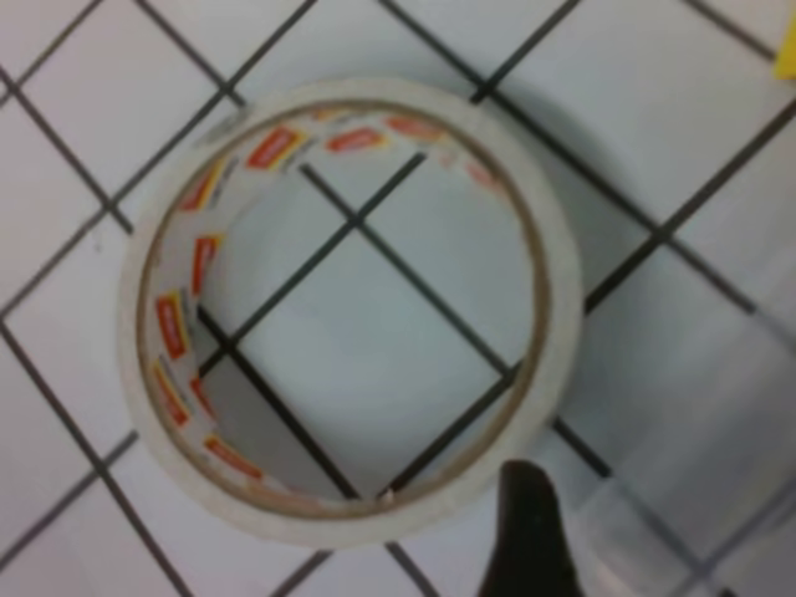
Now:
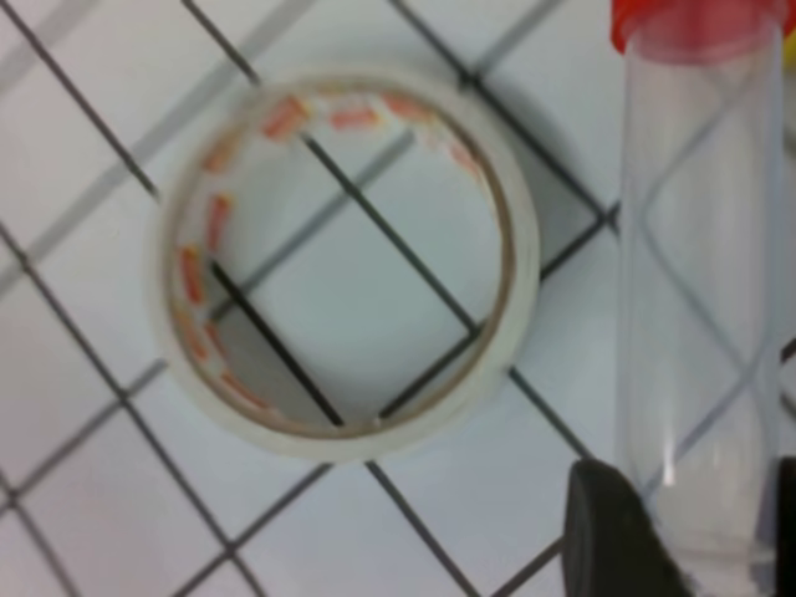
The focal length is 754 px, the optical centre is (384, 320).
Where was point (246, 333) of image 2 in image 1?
[239, 390]
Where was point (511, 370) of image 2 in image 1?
[555, 421]
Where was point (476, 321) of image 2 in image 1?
[510, 364]
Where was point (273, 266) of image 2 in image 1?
[267, 312]
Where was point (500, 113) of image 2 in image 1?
[523, 124]
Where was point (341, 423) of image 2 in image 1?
[351, 492]
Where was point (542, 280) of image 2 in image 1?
[588, 314]
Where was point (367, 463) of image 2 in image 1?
[383, 543]
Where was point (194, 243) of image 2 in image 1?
[177, 289]
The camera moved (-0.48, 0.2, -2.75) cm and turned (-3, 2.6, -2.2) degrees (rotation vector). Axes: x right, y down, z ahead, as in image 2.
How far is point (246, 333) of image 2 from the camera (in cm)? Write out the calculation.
Same point in image 1: (239, 390)
Lens distortion: small
Corrected for the turn = (239, 390) rotated by (3, -2.6, 2.2) degrees = (202, 345)
Parallax in x = 202 - 246 = -44 px
Pixels from centre = 202 - 384 = -182 px
Depth = (focal length * move right - pixels from centre * move ahead) / parallax = (754 * (-0.48) - (-182) * (-2.75)) / (-44) = (-361.92 - 500.5) / (-44) = -862.42 / (-44) = 19.6 cm
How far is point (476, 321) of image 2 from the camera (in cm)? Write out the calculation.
Same point in image 1: (510, 364)
Lens distortion: small
Corrected for the turn = (510, 364) rotated by (3, -2.6, 2.2) degrees = (474, 328)
Parallax in y = 328 - 321 = 7 px, too small to triangulate
Estimated depth ~ 18.1 cm
